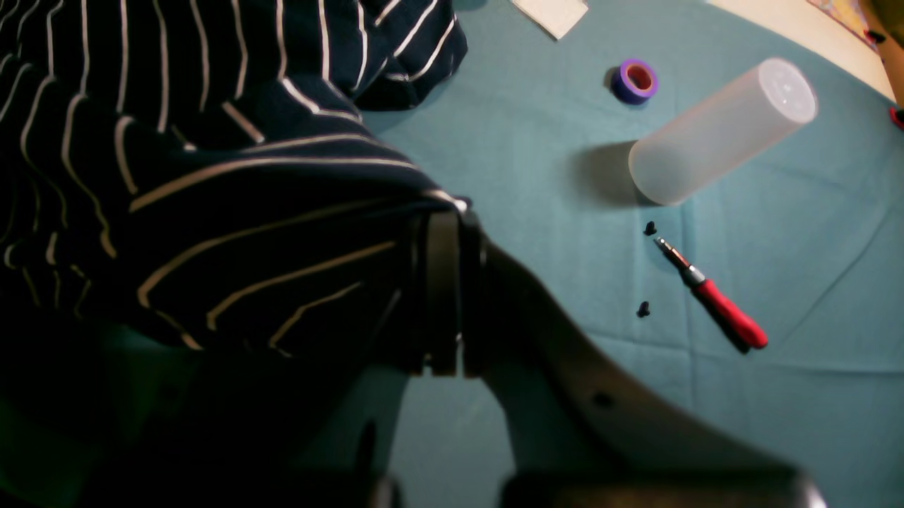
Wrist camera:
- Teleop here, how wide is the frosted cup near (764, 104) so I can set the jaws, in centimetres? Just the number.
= 6.7
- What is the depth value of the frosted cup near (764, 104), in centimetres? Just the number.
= 30.9
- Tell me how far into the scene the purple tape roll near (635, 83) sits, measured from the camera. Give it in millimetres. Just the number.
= 455
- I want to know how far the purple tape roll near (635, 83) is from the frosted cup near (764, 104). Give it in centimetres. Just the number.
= 17.1
